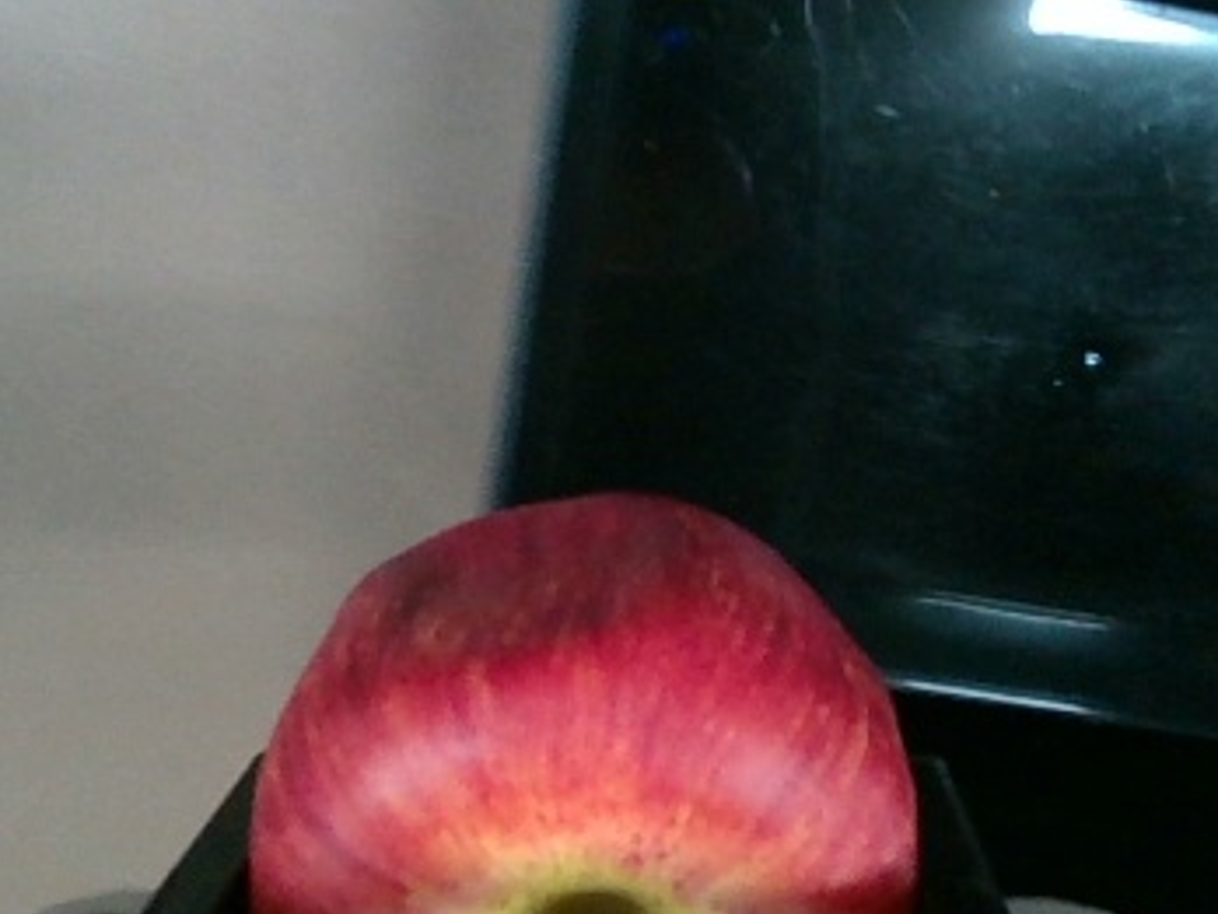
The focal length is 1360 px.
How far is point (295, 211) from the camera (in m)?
0.388
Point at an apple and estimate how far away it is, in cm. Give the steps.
Position in the image: (589, 838)
Edges: (253, 833), (915, 833)
Size in the image = 915 − 253 = 662 px
Physical size ≈ 6.3 cm
Distance from the camera = focal length × physical size / size in the image = 1360 × 6.3 / 662 = 12.9 cm
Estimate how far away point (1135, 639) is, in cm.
41.9
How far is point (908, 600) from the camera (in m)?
0.416
